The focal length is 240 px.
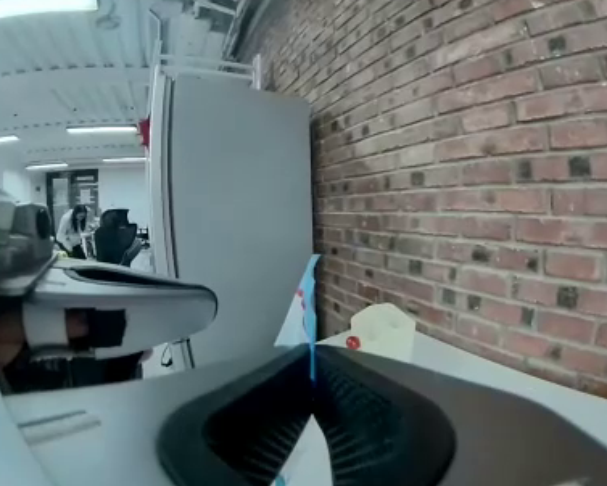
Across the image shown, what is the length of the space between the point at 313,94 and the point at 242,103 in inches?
13.88

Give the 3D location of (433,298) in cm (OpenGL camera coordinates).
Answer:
(32.4, -14.3, -55.7)

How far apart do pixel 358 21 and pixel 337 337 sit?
97.9cm

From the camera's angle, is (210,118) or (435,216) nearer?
(435,216)

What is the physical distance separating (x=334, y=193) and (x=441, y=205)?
0.422 m

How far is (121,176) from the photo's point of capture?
349.0 centimetres

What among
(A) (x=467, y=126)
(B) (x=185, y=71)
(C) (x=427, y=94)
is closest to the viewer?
(A) (x=467, y=126)

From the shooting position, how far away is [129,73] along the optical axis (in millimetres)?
2106

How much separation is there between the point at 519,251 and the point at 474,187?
0.528 ft

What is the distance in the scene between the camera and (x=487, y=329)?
439 mm

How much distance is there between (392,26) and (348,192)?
0.532 m

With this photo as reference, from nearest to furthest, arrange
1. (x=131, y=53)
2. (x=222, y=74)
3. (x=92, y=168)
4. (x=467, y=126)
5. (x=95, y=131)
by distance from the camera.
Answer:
(x=467, y=126) → (x=222, y=74) → (x=131, y=53) → (x=95, y=131) → (x=92, y=168)

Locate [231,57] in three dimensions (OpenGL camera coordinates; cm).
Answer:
(-64.7, 159.5, -173.9)

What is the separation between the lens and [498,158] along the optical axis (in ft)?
1.257

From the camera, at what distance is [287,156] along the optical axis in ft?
2.641

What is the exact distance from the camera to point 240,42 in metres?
1.637

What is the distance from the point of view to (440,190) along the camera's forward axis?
50.8cm

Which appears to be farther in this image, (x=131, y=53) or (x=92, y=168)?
(x=92, y=168)

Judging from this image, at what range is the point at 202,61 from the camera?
1.057 meters

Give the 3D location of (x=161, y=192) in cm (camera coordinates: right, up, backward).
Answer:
(-39.3, 13.6, -61.6)

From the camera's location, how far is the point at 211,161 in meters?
0.678

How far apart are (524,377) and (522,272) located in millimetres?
211

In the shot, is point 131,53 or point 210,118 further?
point 131,53
